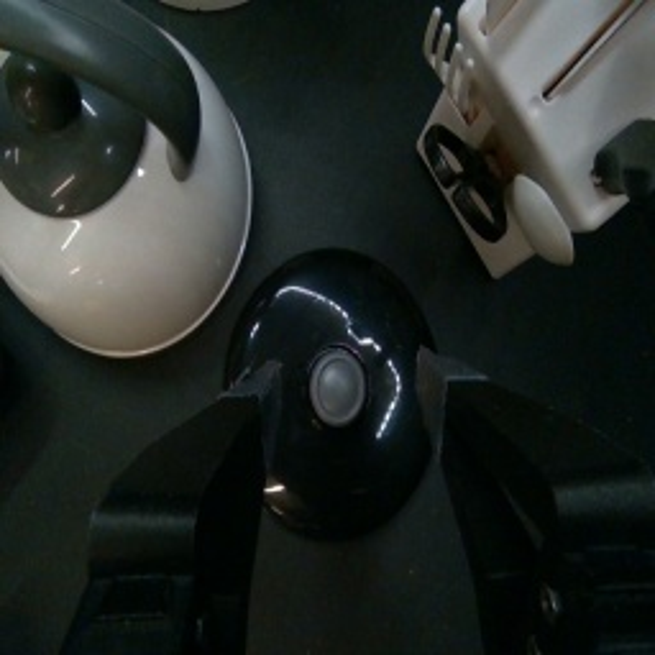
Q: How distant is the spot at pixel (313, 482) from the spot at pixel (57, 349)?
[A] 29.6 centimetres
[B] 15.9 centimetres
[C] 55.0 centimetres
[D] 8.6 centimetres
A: B
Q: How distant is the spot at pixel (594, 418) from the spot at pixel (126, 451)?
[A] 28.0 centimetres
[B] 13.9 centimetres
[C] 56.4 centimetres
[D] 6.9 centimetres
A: A
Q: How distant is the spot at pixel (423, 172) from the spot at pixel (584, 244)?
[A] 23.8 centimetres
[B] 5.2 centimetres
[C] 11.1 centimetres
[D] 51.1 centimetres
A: C
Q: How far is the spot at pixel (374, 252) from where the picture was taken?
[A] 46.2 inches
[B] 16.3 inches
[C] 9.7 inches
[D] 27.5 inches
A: C
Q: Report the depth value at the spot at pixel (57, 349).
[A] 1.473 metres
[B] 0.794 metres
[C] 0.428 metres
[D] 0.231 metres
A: D
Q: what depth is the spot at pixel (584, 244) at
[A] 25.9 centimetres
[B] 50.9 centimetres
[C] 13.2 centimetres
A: A
